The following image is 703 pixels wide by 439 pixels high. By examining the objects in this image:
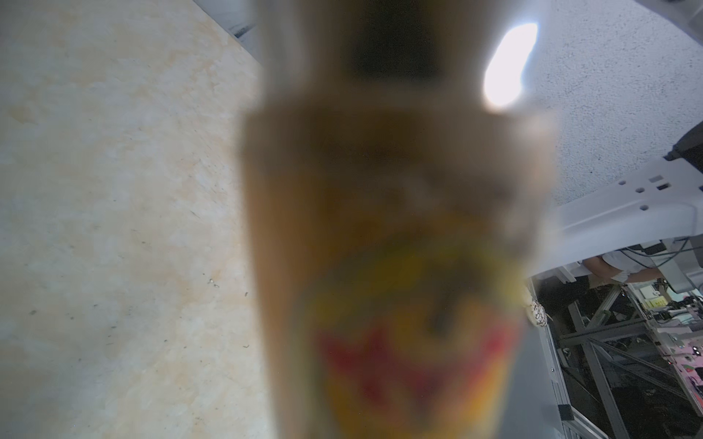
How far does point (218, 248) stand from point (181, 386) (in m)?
0.124

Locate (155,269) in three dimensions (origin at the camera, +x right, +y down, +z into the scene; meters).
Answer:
(-0.193, 0.033, 0.231)

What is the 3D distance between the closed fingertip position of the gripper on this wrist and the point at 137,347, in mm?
215

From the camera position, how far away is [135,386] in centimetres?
19.1

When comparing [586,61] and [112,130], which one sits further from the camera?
[586,61]

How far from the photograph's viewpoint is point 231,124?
366 millimetres

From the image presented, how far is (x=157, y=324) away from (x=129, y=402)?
5.4 centimetres

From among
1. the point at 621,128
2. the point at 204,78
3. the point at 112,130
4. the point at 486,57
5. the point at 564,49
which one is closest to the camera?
the point at 486,57

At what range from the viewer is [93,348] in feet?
0.613

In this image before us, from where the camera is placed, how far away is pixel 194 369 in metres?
0.217

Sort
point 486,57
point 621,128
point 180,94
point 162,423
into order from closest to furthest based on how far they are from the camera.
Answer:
point 486,57 → point 162,423 → point 180,94 → point 621,128

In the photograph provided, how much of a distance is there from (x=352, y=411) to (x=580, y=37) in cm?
58.2

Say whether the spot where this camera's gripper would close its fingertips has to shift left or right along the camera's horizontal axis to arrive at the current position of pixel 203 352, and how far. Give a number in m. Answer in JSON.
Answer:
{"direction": "left", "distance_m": 0.144}

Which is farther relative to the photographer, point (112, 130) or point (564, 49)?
point (564, 49)

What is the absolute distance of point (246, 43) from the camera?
479 mm

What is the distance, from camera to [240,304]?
26.3 cm

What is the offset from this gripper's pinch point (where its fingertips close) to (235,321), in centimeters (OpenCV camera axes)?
(-12.9, 3.6, 15.8)

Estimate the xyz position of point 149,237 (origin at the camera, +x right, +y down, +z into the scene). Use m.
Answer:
(-0.206, 0.005, 0.240)

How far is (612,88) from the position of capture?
0.414 metres

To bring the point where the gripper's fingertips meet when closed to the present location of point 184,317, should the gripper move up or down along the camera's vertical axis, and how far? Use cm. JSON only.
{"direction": "down", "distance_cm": 2.4}

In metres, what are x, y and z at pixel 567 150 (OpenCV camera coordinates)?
(0.413, -0.154, 0.489)

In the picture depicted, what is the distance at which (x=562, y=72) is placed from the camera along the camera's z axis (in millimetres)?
422

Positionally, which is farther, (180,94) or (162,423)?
(180,94)

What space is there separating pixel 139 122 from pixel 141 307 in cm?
20.4

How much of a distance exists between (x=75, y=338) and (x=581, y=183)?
775 mm

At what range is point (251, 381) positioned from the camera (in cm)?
23.9

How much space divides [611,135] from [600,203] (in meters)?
0.335
